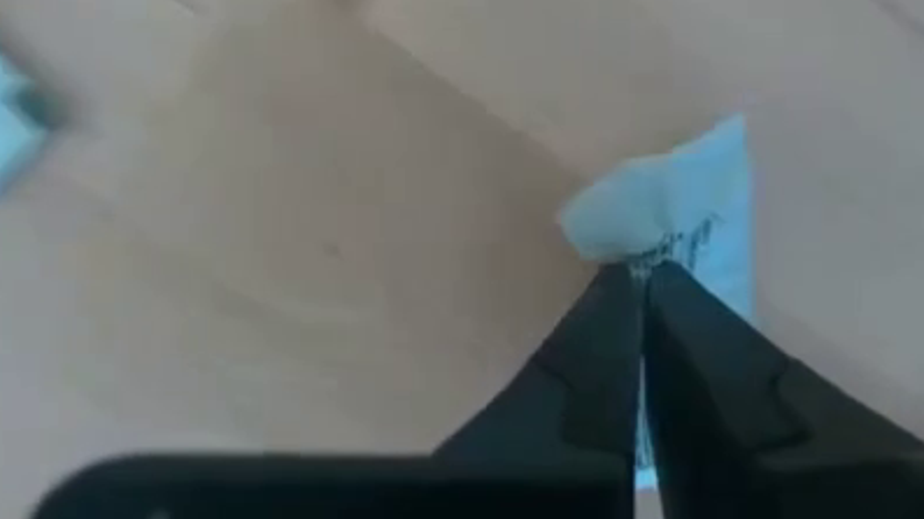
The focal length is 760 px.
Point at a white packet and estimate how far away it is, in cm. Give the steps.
Position in the image: (662, 212)
Edges: (559, 217), (752, 217)
Apparent span = 752 - 559 = 193 px
Physical span ≈ 2.9 cm
Distance from the camera = focal length · physical span / apparent span = 760 · 2.9 / 193 = 11.4 cm
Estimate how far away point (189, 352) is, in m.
0.119
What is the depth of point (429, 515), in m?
0.034
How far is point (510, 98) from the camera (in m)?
0.110
